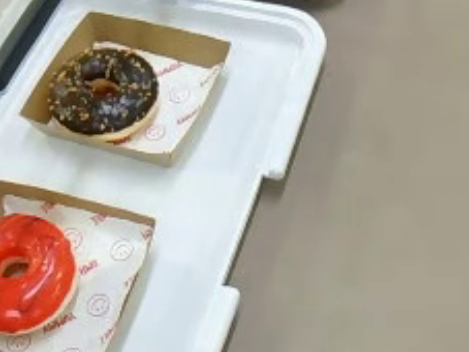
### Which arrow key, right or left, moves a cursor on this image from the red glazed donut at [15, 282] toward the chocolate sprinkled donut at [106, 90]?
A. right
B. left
A.

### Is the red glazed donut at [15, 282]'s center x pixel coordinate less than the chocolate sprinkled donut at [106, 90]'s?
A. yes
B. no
A.

